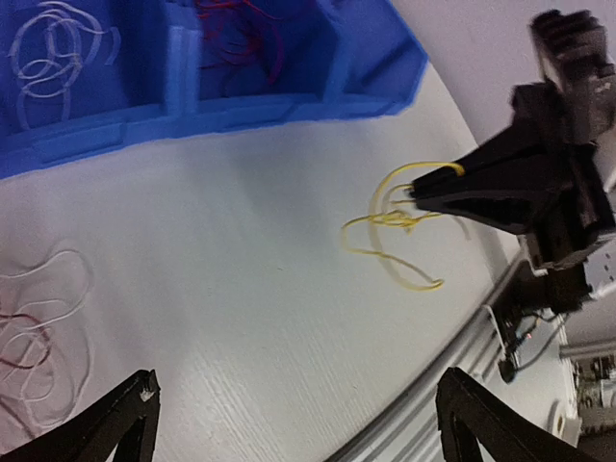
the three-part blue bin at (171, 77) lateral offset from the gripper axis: 8.5cm to the left
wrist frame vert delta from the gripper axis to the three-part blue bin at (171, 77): 9.5cm up
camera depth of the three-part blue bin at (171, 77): 19.4cm
